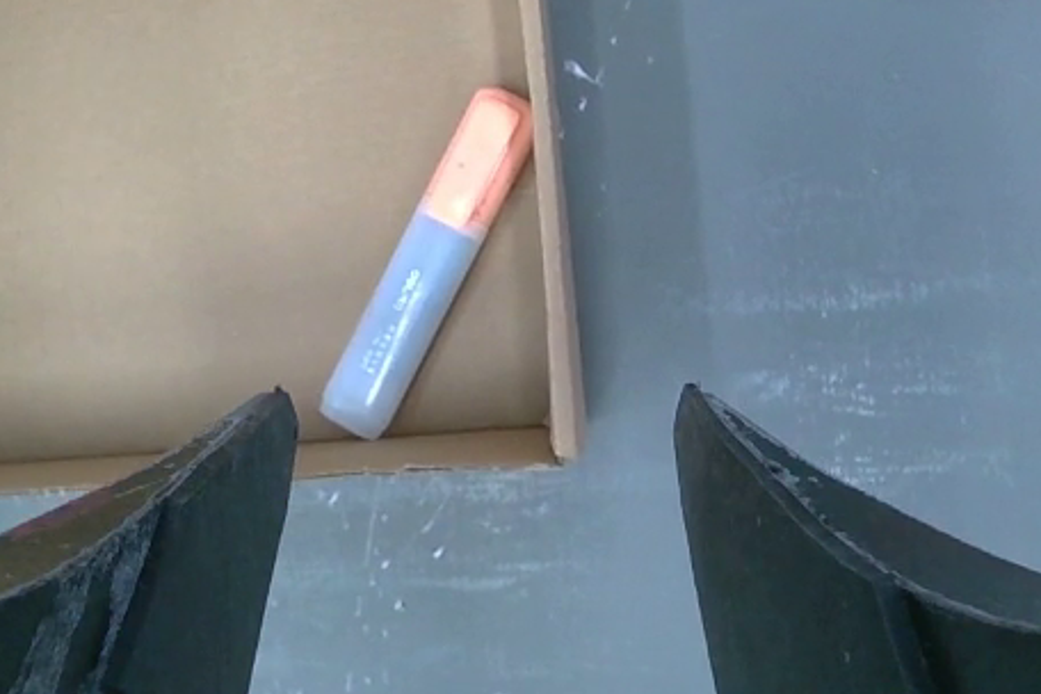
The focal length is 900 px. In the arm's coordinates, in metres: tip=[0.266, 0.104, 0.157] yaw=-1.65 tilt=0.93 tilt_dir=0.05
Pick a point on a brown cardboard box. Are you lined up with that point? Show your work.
Brown cardboard box: at (149, 7)
Going straight down, the gripper lands at: (562, 371)
Error right in the picture ≈ -0.143 m
Error up in the picture ≈ 0.124 m
Picture right, in the arm's axes = (cos(yaw), sin(yaw)) = (cos(-1.65), sin(-1.65)) = (-0.079, -0.997)
Picture up, in the arm's axes = (-sin(yaw), cos(yaw)) = (0.997, -0.079)
Move = error right · picture right + error up · picture up = -0.143 · (-0.079, -0.997) + 0.124 · (0.997, -0.079) = (0.135, 0.133) m
New position = tip + move = (0.266, 0.104) + (0.135, 0.133) = (0.401, 0.237) m
Length of the move = √(0.135² + 0.133²) = 0.190 m
Lined up (within 0.02 m)? 0.190 ≥ 0.02, so no
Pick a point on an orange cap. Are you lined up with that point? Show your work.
Orange cap: at (489, 149)
Going straight down, the gripper lands at: (562, 371)
Error right in the picture ≈ -0.020 m
Error up in the picture ≈ 0.069 m
Picture right, in the arm's axes = (cos(yaw), sin(yaw)) = (cos(-1.65), sin(-1.65)) = (-0.079, -0.997)
Picture up, in the arm's axes = (-sin(yaw), cos(yaw)) = (0.997, -0.079)
Move = error right · picture right + error up · picture up = -0.020 · (-0.079, -0.997) + 0.069 · (0.997, -0.079) = (0.070, 0.014) m
New position = tip + move = (0.266, 0.104) + (0.070, 0.014) = (0.336, 0.118) m
Length of the move = √(0.070² + 0.014²) = 0.071 m
Lined up (within 0.02 m)? 0.071 ≥ 0.02, so no
